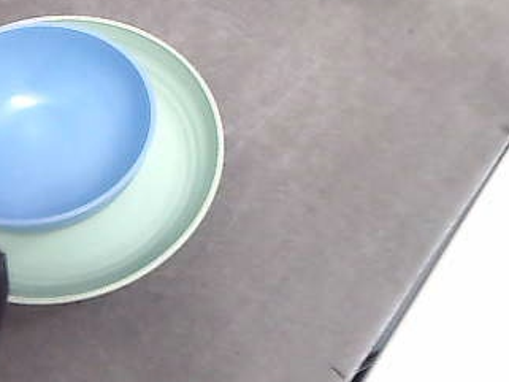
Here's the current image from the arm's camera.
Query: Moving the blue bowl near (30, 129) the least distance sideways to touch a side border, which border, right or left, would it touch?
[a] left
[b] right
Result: [a]
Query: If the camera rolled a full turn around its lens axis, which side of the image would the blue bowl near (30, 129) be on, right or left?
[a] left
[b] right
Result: [a]
